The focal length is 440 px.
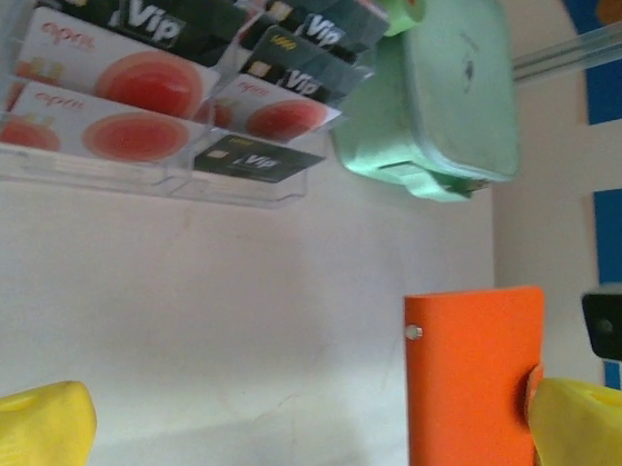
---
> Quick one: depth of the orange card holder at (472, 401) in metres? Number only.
0.182
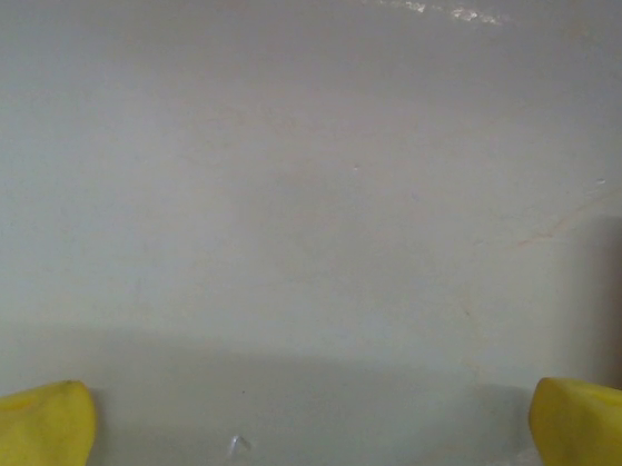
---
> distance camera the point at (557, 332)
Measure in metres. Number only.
0.101
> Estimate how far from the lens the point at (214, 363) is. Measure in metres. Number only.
0.099
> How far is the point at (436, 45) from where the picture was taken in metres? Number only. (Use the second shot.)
0.097
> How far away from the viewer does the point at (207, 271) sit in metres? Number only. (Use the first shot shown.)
0.293
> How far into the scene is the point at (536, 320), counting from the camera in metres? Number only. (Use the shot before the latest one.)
0.200
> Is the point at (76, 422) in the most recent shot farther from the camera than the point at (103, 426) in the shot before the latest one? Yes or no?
no
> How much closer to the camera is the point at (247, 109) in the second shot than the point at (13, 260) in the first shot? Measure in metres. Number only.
0.112
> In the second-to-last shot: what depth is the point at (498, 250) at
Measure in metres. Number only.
0.770
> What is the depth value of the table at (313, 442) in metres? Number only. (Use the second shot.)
0.100
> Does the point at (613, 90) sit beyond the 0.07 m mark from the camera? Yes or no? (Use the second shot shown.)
yes
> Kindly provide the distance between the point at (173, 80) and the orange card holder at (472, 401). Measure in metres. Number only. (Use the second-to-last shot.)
0.202
